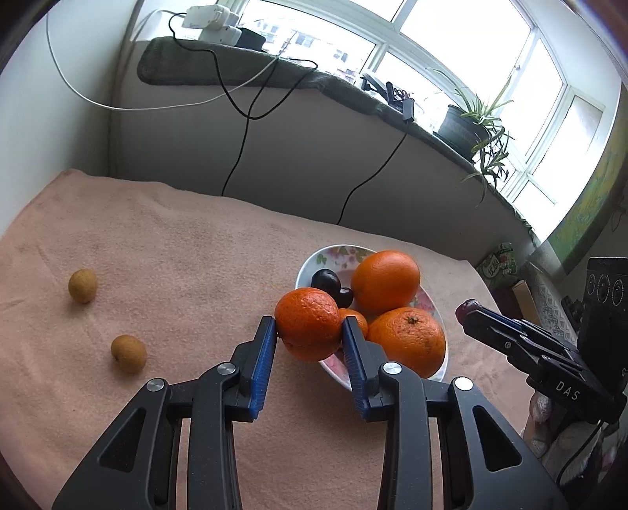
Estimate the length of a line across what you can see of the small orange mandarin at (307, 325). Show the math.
Actual size ≈ 3.9 cm
Endpoints: (300, 360), (315, 288)
Apparent size = √((315 - 300)² + (360 - 288)²) = 74 px
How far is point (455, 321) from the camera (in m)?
0.312
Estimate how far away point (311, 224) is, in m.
0.329
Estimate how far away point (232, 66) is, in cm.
26.8
